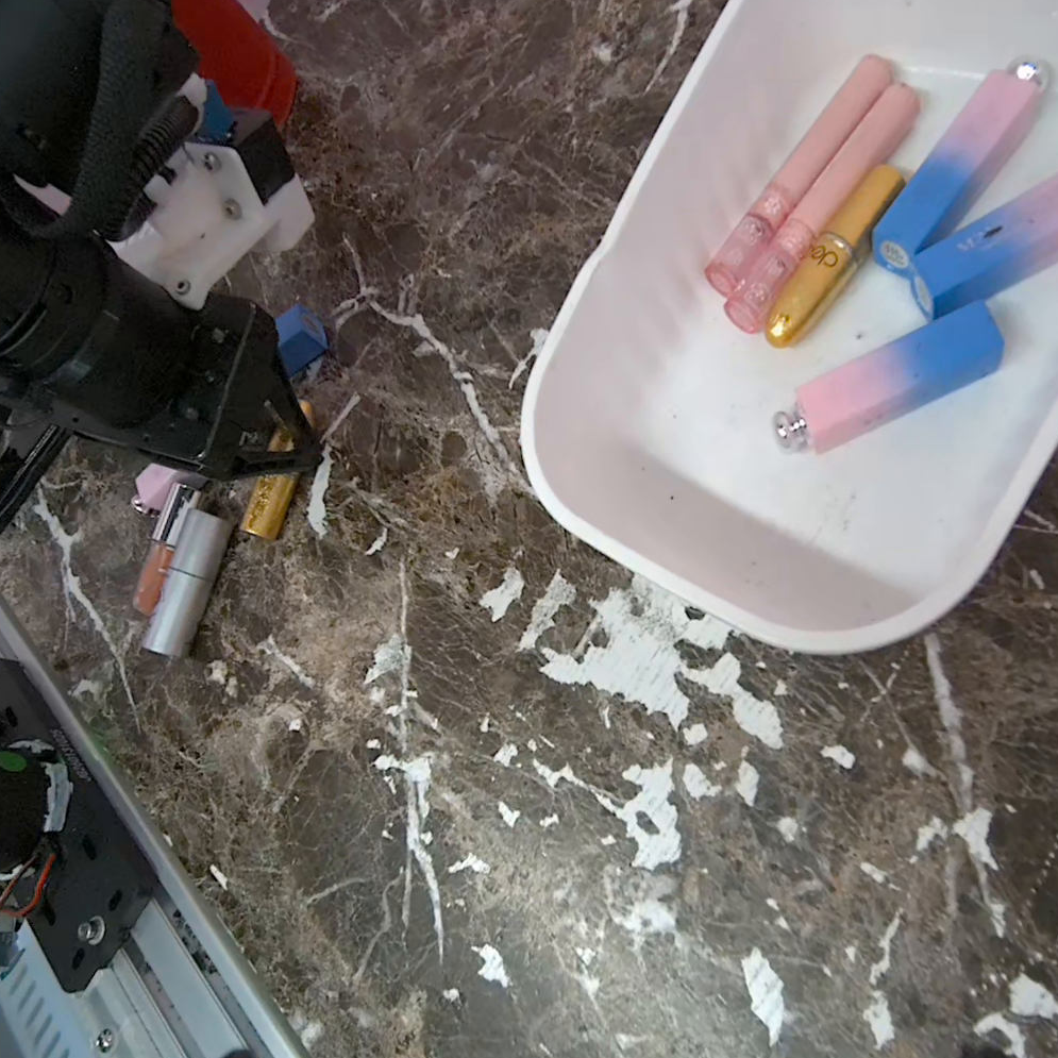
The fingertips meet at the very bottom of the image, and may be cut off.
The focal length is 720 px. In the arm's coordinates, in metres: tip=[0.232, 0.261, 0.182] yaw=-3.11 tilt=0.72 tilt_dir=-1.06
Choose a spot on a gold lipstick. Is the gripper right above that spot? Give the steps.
Gold lipstick: at (829, 262)
Where the gripper would land: (796, 849)
Gap right in the picture ~ 0.022 m
Gap up in the picture ~ 0.204 m
Picture right, in the arm's axes = (cos(yaw), sin(yaw)) = (cos(-3.11), sin(-3.11)) = (-1.000, -0.032)
Picture up, in the arm's axes = (-sin(yaw), cos(yaw)) = (0.032, -1.000)
Move = gap right * picture right + gap up * picture up = 0.022 * (-1.000, -0.032) + 0.204 * (0.032, -1.000) = (-0.015, -0.205) m
Target = tip + move = (0.232, 0.261) + (-0.015, -0.205) = (0.217, 0.056) m
Length of the move = sqrt((-0.015)**2 + (-0.205)**2) = 0.206 m
Lined up (within 0.02 m)? 0.206 >= 0.02, so no
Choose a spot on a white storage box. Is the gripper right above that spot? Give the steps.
White storage box: at (829, 550)
Where the gripper would land: (796, 849)
Gap right in the picture ~ 0.016 m
Gap up in the picture ~ 0.103 m
Picture right, in the arm's axes = (cos(yaw), sin(yaw)) = (cos(-3.11), sin(-3.11)) = (-1.000, -0.032)
Picture up, in the arm's axes = (-sin(yaw), cos(yaw)) = (0.032, -1.000)
Move = gap right * picture right + gap up * picture up = 0.016 * (-1.000, -0.032) + 0.103 * (0.032, -1.000) = (-0.013, -0.104) m
Target = tip + move = (0.232, 0.261) + (-0.013, -0.104) = (0.219, 0.157) m
Length of the move = sqrt((-0.013)**2 + (-0.104)**2) = 0.105 m
Lined up (within 0.02 m)? 0.105 >= 0.02, so no
